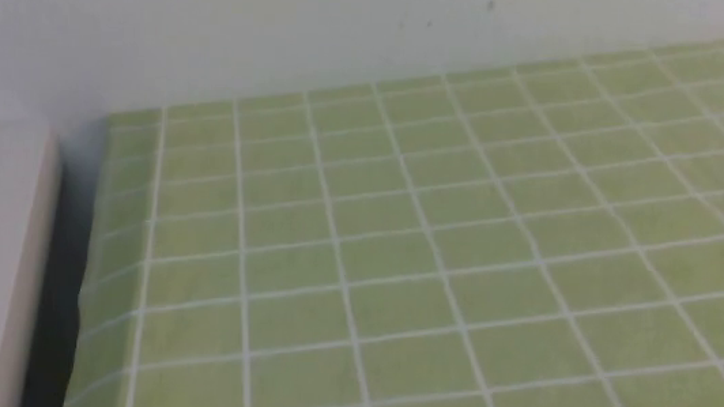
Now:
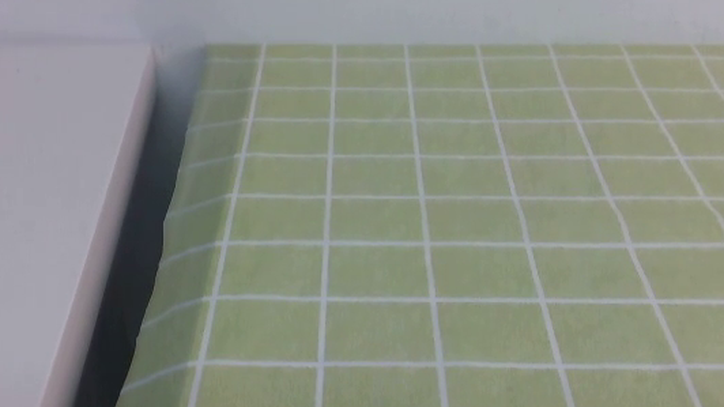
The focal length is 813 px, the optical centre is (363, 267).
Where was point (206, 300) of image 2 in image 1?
[126, 371]
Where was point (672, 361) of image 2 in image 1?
[592, 371]
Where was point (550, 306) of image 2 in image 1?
[470, 333]
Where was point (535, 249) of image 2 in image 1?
[451, 277]
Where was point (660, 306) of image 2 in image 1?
[575, 319]
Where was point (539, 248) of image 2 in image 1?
[454, 275]
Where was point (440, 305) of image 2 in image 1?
[362, 346]
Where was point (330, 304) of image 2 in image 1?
[252, 359]
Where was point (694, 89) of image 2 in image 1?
[586, 102]
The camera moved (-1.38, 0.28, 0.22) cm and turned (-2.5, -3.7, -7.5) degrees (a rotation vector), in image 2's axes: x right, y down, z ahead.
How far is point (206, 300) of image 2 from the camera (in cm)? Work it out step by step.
Match in image 1: (126, 371)
Lens distortion: small
Without the rotation = (126, 371) rotated by (2.5, 3.7, 7.5) degrees = (174, 306)
Disparity in x = 174 − 206 = -32 px
Pixels from centre = 174 − 363 = -189 px
Depth = (focal length × move right − pixels from centre × move ahead) / disparity = (813 × (-1.38) − (-189) × 0.22) / (-32) = (-1121.94 − (-41.58)) / (-32) = -1080.36 / (-32) = 33.8 cm
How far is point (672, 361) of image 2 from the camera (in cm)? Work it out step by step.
Match in image 1: (592, 371)
Lens distortion: small
Without the rotation = (592, 371) rotated by (2.5, 3.7, 7.5) degrees = (635, 370)
Disparity in x = 635 − 672 = -37 px
Pixels from centre = 635 − 363 = 272 px
Depth = (focal length × move right − pixels from centre × move ahead) / disparity = (813 × (-1.38) − 272 × 0.22) / (-37) = (-1121.94 − 59.84) / (-37) = -1181.78 / (-37) = 31.9 cm
